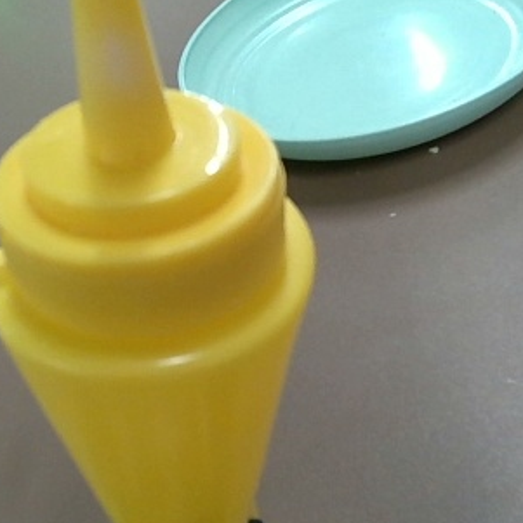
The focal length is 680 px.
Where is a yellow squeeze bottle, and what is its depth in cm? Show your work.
Location: (150, 294)
Endpoints: (6, 266), (294, 332)
Apparent size = √((294 - 6)² + (332 - 266)²) = 295 px
True size ≈ 3.6 cm
Depth = focal length · true size / apparent size = 680 · 3.6 / 295 = 8.3 cm
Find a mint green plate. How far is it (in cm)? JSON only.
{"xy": [397, 33], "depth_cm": 35.3}
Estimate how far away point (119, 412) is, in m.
0.085
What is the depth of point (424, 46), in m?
0.339
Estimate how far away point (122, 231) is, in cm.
7.4
